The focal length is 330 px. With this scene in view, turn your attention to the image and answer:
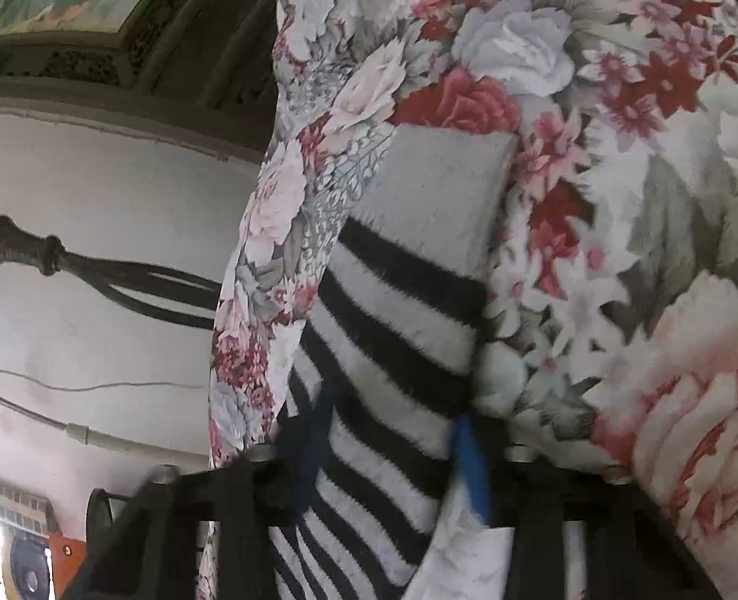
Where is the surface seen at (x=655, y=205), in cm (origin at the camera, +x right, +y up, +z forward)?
(6.8, 2.3, 5.4)

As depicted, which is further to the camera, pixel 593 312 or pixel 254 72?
pixel 254 72

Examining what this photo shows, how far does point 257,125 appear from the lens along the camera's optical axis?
43.3cm

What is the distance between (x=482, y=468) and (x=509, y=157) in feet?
0.305

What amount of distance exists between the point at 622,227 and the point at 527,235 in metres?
0.029

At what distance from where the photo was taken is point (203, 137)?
0.423 meters

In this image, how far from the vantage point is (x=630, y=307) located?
59 mm

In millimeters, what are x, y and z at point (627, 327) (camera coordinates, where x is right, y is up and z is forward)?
(60, -7, 60)

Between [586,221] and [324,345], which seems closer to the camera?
[586,221]

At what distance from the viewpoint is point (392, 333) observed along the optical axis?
12.1 cm

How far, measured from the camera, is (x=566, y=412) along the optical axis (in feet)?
0.225

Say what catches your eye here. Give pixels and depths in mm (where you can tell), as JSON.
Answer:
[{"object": "floral cloth", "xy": [661, 207], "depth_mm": 53}, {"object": "cable", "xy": [80, 389]}]

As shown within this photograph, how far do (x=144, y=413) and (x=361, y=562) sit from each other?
785 mm

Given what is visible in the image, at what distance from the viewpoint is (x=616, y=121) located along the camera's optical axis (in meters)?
0.062

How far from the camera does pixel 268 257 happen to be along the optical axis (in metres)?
0.232

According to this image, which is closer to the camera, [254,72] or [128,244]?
[254,72]

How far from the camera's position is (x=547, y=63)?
0.257ft

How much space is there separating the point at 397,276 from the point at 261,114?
1.468 ft
